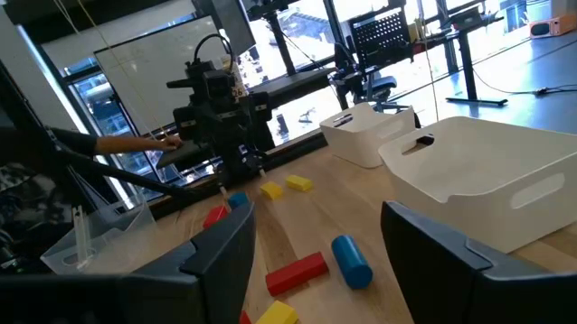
- I'd like to know which is nearer the camera: the spot at 163,24 or the spot at 264,95.
- the spot at 264,95
- I'd like to know which is nearer the camera: the spot at 384,71 or the spot at 251,215.
- the spot at 251,215
- I'd like to know which is nearer the camera: the spot at 52,92 or the spot at 489,266.
- the spot at 489,266
- How far off is the spot at 146,41 from whoever took this picture?
- 2.81 m
